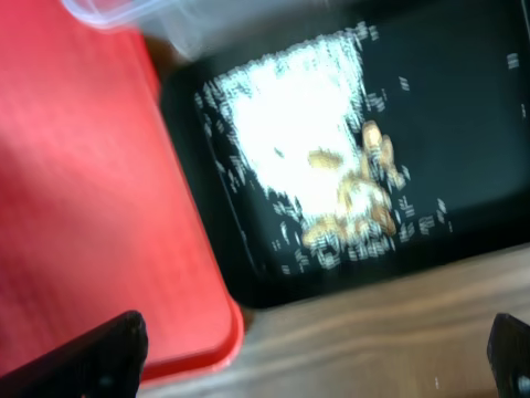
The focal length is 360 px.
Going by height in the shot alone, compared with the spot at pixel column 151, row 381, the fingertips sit higher.
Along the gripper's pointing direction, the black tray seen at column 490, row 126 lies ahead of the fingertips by 7.3 inches.
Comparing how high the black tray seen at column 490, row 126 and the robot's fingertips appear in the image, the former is higher.
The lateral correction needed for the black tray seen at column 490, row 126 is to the right.
